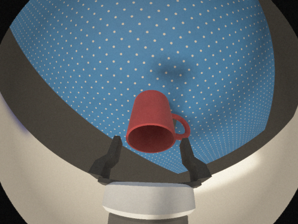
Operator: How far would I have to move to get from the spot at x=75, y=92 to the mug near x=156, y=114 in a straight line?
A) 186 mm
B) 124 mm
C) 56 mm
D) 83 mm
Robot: A) 186 mm
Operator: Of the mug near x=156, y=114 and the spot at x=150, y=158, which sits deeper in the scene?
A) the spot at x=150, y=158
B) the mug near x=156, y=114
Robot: A) the spot at x=150, y=158
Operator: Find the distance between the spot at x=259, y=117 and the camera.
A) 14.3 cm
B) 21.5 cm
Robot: B) 21.5 cm
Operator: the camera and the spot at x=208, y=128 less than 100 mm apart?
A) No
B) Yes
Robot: A) No
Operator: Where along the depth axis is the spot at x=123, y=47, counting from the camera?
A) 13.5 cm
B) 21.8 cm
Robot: A) 13.5 cm
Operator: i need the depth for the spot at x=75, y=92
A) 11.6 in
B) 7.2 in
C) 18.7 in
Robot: B) 7.2 in
